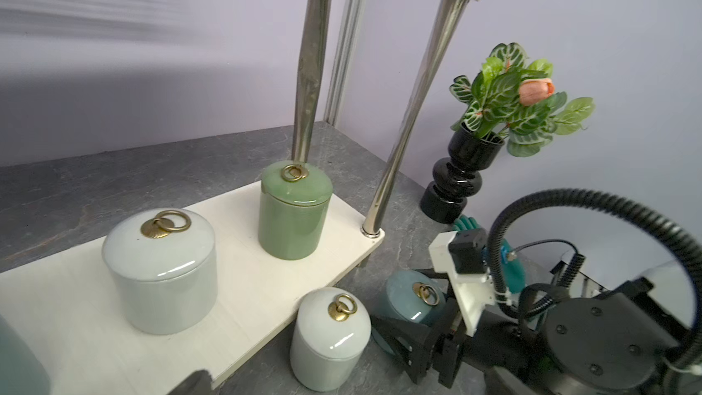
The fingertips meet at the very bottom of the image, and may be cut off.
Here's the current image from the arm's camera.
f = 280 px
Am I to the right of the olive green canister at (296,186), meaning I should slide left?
yes
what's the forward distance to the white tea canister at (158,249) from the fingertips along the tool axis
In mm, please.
The white tea canister at (158,249): 113 mm.
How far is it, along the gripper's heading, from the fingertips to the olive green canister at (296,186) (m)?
Estimated 0.219 m.
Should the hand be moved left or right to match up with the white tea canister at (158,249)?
My answer: left.
